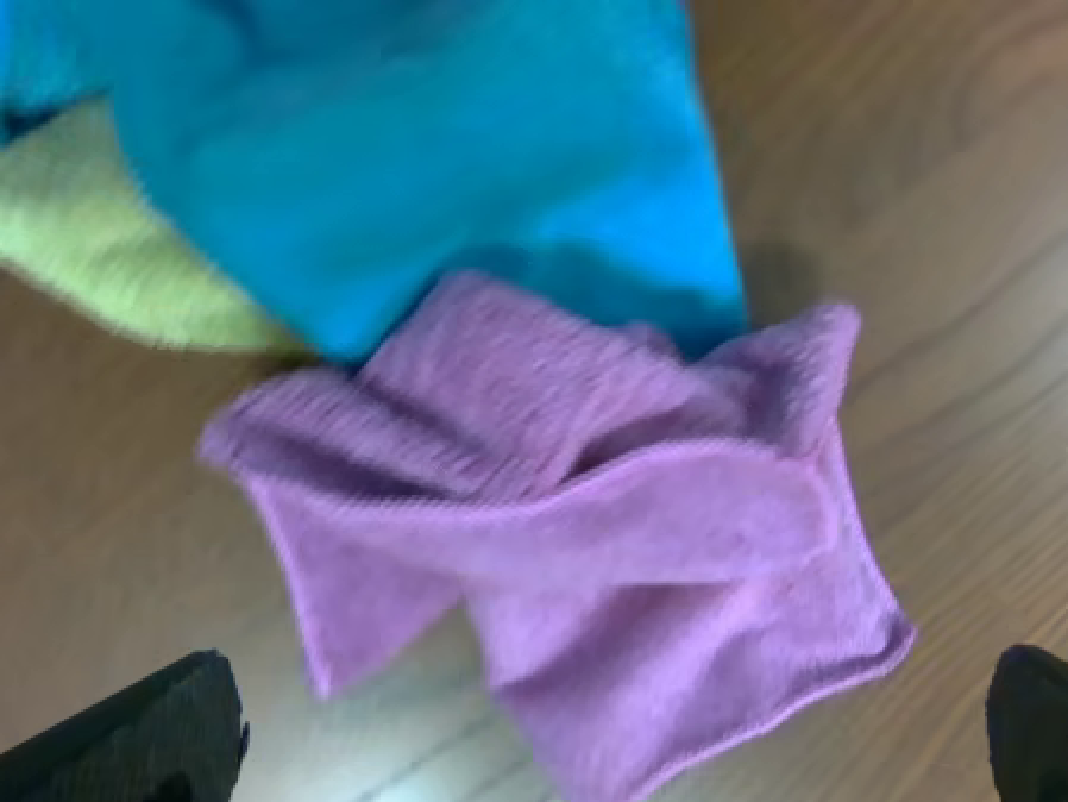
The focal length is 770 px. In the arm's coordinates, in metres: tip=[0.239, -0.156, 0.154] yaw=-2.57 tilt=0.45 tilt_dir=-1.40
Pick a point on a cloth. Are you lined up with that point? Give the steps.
Cloth: pixel (557, 479)
Where the gripper would land: (527, 558)
Gap right in the image ≈ 0.006 m
Gap up in the image ≈ 0.021 m
Image right, in the arm's axes = (cos(yaw), sin(yaw)) = (cos(-2.57), sin(-2.57)) = (-0.841, -0.541)
Image up, in the arm's axes = (-sin(yaw), cos(yaw)) = (0.541, -0.841)
Move = gap right × image right + gap up × image up = 0.006 × (-0.841, -0.541) + 0.021 × (0.541, -0.841) = (0.006, -0.021) m
New position = tip + move = (0.239, -0.156) + (0.006, -0.021) = (0.245, -0.177) m
Length of the move = √(0.006² + (-0.021)²) = 0.022 m
Lined up (within 0.02 m)? 0.022 ≥ 0.02, so no
